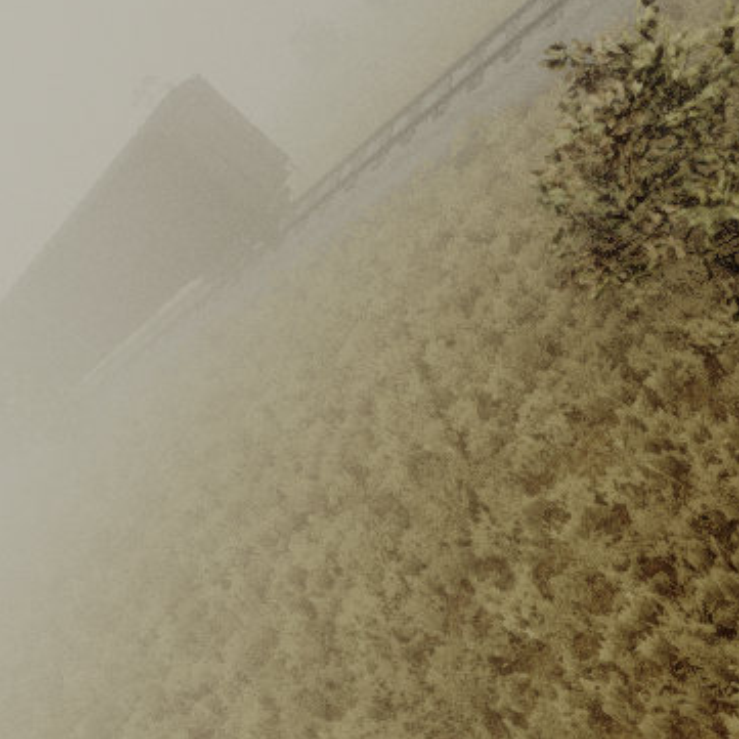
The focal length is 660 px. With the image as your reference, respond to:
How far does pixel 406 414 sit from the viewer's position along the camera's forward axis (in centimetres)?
927

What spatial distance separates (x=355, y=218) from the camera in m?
16.0

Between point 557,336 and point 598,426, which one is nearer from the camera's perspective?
point 598,426

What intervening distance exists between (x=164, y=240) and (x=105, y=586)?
952cm

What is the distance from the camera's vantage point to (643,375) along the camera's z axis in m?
7.15

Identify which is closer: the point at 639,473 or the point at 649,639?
the point at 649,639

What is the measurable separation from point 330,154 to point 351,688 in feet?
57.4

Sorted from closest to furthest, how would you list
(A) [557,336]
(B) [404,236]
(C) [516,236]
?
(A) [557,336] < (C) [516,236] < (B) [404,236]

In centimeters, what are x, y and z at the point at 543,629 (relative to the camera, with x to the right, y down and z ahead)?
(149, 222, 610)

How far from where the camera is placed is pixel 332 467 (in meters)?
9.91

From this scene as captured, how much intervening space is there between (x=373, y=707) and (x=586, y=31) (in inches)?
470

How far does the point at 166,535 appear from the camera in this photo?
14.1 meters

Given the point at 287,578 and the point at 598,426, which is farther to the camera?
the point at 287,578

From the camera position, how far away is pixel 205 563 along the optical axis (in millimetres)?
11052

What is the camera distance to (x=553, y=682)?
239 inches

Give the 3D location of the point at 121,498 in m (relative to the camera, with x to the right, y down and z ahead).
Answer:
(-6.18, 3.12, 16.27)

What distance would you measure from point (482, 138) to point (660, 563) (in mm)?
9575

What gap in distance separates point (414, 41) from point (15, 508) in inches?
932

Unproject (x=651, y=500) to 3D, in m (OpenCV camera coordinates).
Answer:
(2.31, 1.04, 5.74)

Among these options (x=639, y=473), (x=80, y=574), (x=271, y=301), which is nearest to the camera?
(x=639, y=473)

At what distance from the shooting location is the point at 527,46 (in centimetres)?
1370

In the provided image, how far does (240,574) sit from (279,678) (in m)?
2.63

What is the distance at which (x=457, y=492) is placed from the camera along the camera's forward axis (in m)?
7.70
